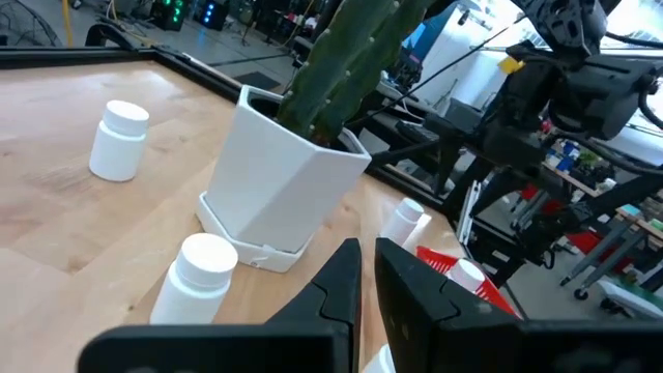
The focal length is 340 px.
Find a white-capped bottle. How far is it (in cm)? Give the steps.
Pixel: (197, 283)
Opposite edges: (168, 273), (224, 295)
Apparent size = √((224 − 168)² + (295 − 273)²) = 60 px
True size ≈ 3.7 cm
Distance = focal length × true size ÷ apparent size = 340 × 3.7 ÷ 60 = 21.0 cm
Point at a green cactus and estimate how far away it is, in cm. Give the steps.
Pixel: (329, 70)
Opposite edges: (313, 46), (347, 69)
Apparent size = √((347 − 313)² + (69 − 46)²) = 41 px
True size ≈ 3.4 cm
Distance = focal length × true size ÷ apparent size = 340 × 3.4 ÷ 41 = 28.2 cm
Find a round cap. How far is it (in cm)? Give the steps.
Pixel: (205, 262)
Opposite edges: (180, 250), (232, 270)
Apparent size = √((232 − 180)² + (270 − 250)²) = 56 px
True size ≈ 3.3 cm
Distance = focal length × true size ÷ apparent size = 340 × 3.3 ÷ 56 = 20.0 cm
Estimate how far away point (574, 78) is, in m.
0.350
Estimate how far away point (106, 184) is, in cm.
32.2
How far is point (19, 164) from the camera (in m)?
0.291
